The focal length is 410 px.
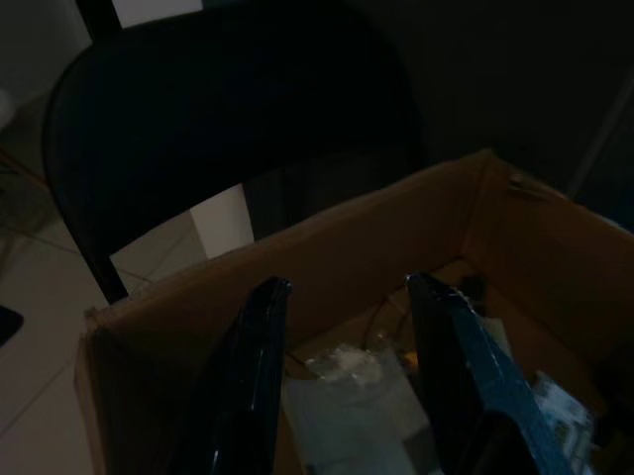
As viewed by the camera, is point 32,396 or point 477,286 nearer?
point 477,286

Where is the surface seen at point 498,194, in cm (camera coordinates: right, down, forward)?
(19.0, -4.4, 43.4)

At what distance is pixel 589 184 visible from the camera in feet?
1.651

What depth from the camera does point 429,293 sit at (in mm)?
92

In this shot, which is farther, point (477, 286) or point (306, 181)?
point (306, 181)

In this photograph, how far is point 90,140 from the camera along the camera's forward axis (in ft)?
1.220

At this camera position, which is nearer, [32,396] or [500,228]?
[500,228]

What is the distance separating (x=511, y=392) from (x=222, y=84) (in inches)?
16.46

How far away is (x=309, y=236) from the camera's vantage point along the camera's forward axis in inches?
13.57

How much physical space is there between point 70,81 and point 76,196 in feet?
0.333

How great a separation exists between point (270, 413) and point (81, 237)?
407 mm

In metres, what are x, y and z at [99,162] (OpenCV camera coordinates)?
(-0.211, -0.070, 0.388)

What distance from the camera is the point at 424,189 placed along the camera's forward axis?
1.357 feet

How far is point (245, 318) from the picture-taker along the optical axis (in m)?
0.084

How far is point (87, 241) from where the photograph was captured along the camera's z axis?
0.413 metres

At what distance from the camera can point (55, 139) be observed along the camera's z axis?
350 mm

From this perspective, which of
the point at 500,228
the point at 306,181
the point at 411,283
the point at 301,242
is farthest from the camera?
the point at 306,181

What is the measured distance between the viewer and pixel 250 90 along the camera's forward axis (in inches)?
17.11

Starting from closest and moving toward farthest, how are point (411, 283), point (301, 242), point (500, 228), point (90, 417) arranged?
1. point (411, 283)
2. point (90, 417)
3. point (301, 242)
4. point (500, 228)

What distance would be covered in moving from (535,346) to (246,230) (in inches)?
20.25

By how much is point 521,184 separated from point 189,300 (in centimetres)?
33.2

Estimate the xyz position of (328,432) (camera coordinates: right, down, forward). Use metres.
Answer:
(0.007, 0.176, 0.363)
